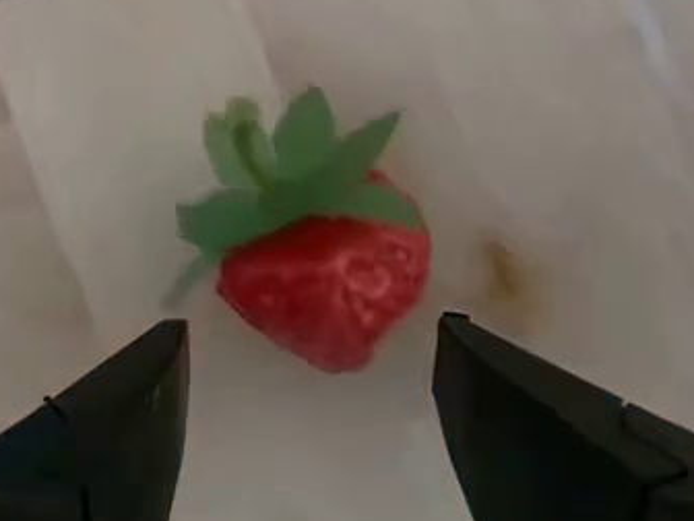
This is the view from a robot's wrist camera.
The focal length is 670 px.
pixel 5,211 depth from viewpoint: 11 centimetres
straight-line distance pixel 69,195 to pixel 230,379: 4 centimetres
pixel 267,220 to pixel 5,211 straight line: 5 centimetres
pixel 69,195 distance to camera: 11 centimetres
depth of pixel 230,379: 12 centimetres
